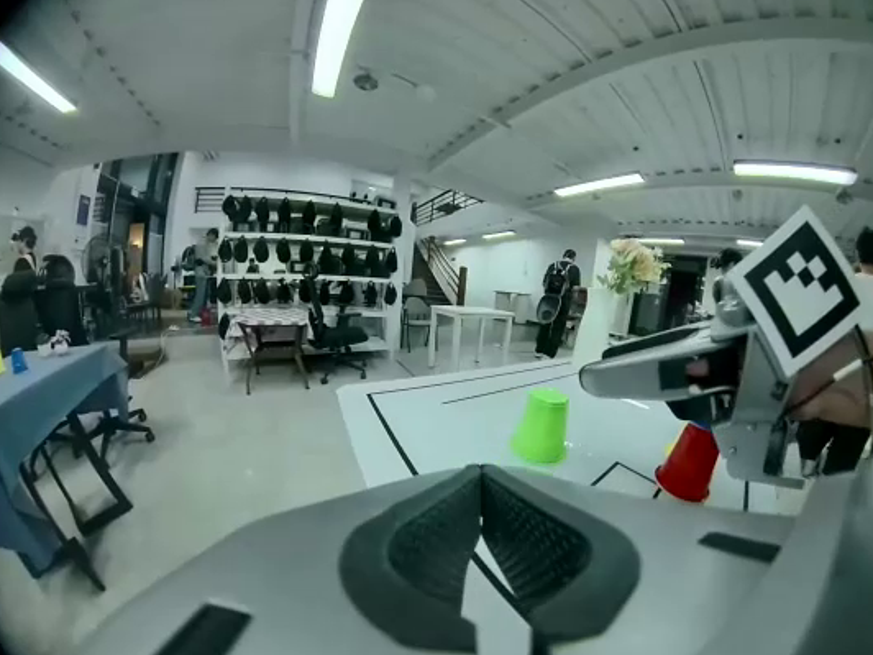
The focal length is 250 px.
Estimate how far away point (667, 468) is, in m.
0.228
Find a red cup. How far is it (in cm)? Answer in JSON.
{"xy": [690, 463], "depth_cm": 20.5}
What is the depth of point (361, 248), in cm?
264.5
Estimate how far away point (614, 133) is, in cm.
194.9
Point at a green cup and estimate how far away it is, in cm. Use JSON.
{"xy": [542, 425], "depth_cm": 27.1}
